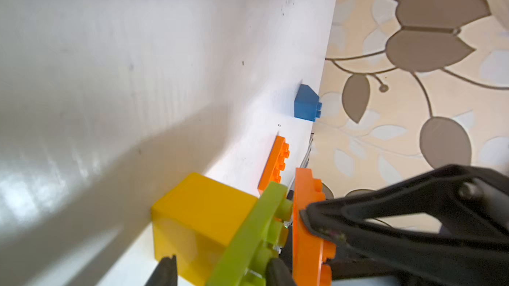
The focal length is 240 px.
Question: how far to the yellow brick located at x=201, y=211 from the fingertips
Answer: 0.023 m

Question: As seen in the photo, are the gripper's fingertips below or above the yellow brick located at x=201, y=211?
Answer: below

